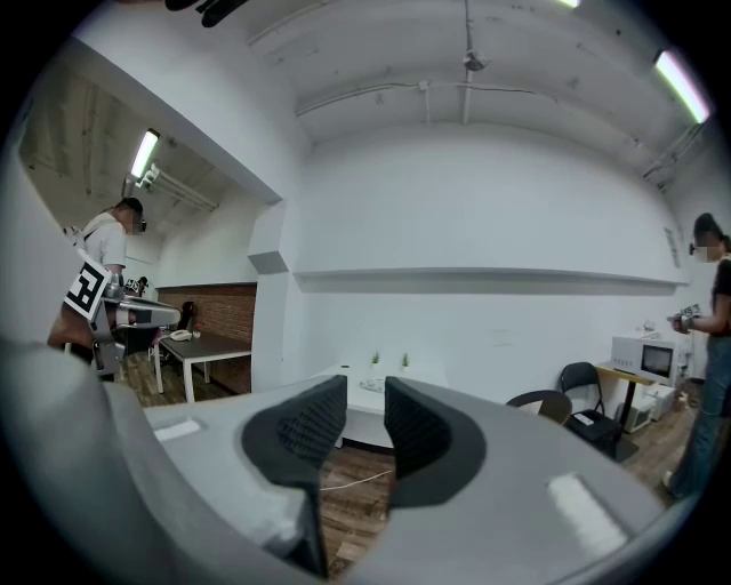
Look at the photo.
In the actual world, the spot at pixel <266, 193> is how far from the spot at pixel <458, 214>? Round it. About 1.6 metres.
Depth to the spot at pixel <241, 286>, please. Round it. The spot at pixel <241, 286> sits about 1.9 metres away.
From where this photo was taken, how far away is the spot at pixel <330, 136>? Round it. It's 1.6 metres away.
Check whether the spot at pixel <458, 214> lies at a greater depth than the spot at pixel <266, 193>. No.
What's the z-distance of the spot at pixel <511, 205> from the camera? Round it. Roughly 1.0 metres.
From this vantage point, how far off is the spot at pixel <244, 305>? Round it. 1.9 metres from the camera.
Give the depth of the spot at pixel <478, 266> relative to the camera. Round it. 1.0 metres from the camera.
